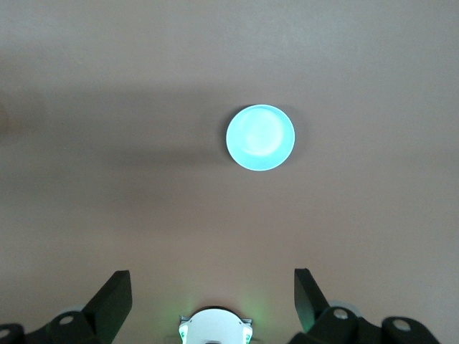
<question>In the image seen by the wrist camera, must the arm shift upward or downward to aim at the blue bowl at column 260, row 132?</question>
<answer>Up</answer>
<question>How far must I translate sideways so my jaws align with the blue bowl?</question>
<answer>Right: 6.9 cm</answer>
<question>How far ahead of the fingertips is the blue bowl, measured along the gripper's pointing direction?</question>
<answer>36.7 cm</answer>
